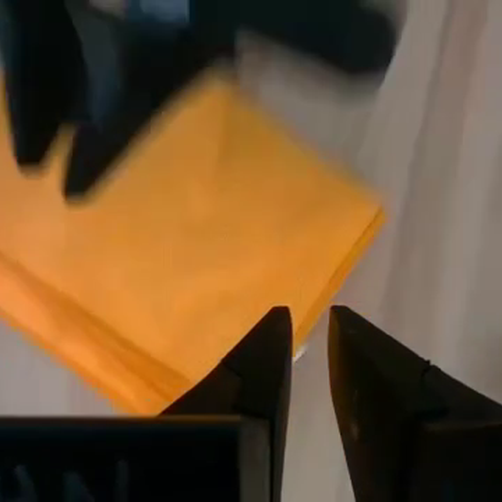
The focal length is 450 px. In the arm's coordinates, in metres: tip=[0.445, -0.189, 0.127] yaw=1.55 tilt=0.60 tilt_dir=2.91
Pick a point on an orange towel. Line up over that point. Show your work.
Orange towel: at (223, 229)
Going straight down, the gripper lands at: (253, 348)
Error right in the picture ≈ -0.016 m
Error up in the picture ≈ 0.060 m
Picture right, in the arm's axes = (cos(yaw), sin(yaw)) = (cos(1.55), sin(1.55)) = (0.021, 1.000)
Picture up, in the arm's axes = (-sin(yaw), cos(yaw)) = (-1.000, 0.021)
Move = error right × picture right + error up × picture up = -0.016 × (0.021, 1.000) + 0.060 × (-1.000, 0.021) = (-0.060, -0.015) m
Goal = tip + move = (0.445, -0.189) + (-0.060, -0.015) = (0.385, -0.204) m
Length of the move = √((-0.060)² + (-0.015)²) = 0.062 m
Lined up before the move (within 0.02 m)? 0.062 ≥ 0.02, so no
